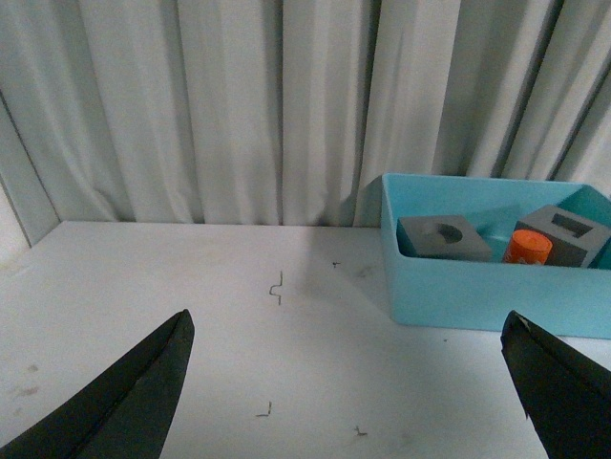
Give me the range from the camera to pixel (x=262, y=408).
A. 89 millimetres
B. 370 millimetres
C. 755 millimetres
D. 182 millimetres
B. 370 millimetres
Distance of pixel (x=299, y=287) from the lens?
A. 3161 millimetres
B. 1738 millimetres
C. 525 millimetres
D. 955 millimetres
C. 525 millimetres
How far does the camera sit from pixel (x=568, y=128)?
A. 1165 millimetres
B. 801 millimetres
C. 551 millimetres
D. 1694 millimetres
C. 551 millimetres
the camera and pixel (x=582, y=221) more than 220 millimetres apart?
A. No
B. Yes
B. Yes
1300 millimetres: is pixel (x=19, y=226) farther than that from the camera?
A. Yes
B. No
B. No
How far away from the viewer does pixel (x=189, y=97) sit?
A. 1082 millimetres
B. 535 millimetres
B. 535 millimetres
